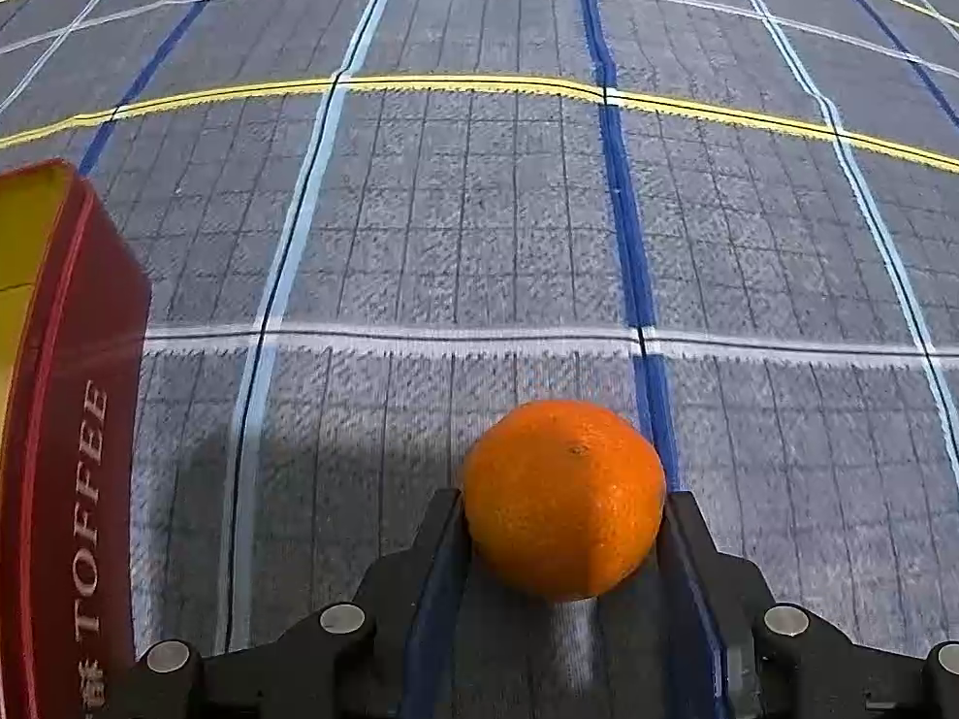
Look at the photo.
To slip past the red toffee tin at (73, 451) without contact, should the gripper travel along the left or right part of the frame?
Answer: right
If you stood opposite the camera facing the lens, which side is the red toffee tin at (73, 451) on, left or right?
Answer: right
